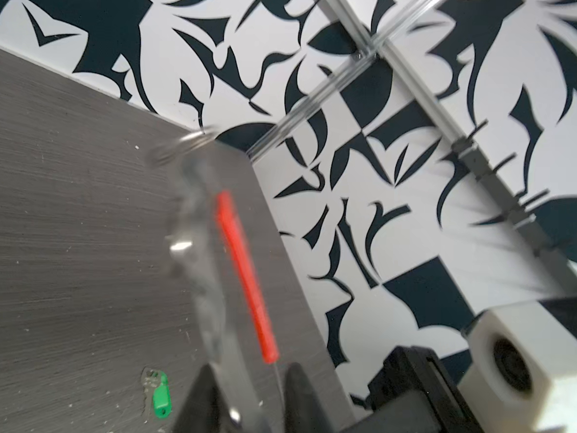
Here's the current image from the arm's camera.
1. What's the spacing between the jaw tips and the green plastic tag at (160, 396) (cm)? Reply in plain English.
That's about 36.7 cm.
